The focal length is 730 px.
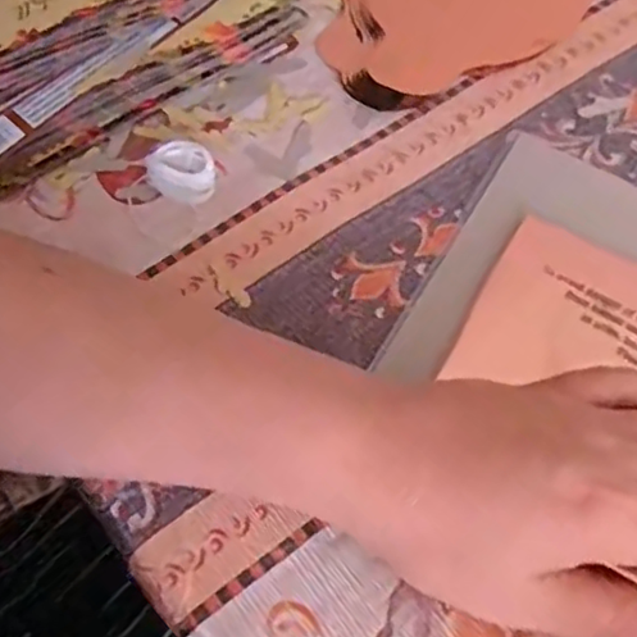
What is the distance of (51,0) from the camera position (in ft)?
1.063

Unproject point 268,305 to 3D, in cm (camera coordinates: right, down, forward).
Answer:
(-2.2, -0.6, 31.5)

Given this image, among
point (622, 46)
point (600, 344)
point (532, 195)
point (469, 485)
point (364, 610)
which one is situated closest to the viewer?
point (469, 485)

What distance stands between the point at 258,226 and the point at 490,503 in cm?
15.3

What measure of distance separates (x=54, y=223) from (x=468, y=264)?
0.187 meters

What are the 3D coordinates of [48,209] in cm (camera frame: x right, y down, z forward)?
(-12.7, -5.1, 32.7)

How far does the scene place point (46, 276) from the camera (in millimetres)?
275

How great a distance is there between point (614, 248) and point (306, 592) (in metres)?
0.192

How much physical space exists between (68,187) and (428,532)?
0.712 ft

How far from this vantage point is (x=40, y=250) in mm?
277

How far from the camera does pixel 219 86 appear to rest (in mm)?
360

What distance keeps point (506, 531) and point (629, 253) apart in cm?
14.9

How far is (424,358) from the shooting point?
1.000ft

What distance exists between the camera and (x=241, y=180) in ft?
1.105

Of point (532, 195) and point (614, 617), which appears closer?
point (614, 617)

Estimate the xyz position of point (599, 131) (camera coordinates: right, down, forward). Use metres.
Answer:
(0.134, -0.092, 0.361)

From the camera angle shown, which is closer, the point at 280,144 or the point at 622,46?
the point at 280,144

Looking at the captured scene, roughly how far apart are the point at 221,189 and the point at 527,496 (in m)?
0.181

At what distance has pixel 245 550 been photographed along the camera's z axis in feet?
0.900

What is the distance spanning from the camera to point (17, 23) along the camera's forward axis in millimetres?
318

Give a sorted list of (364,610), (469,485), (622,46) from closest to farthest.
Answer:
1. (469,485)
2. (364,610)
3. (622,46)

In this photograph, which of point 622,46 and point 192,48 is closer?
point 192,48

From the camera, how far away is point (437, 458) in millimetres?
248
